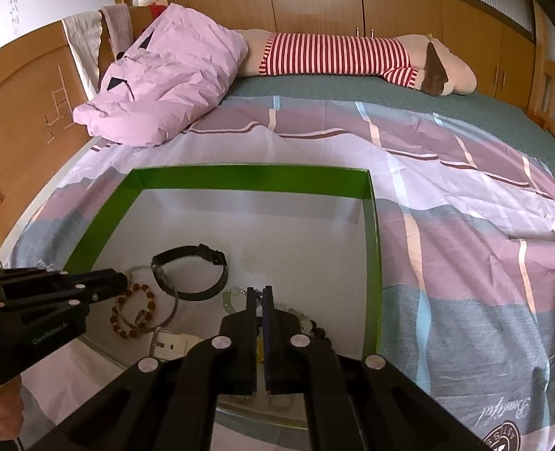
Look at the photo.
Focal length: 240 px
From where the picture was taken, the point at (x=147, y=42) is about 47.5 centimeters away.
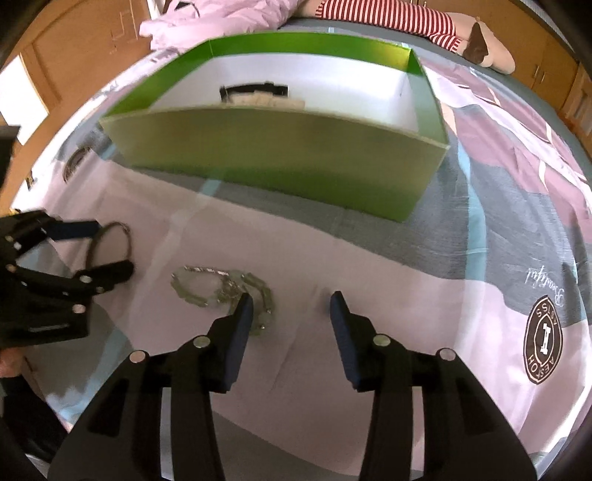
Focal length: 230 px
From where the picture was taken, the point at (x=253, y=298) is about 13.1 centimeters away.
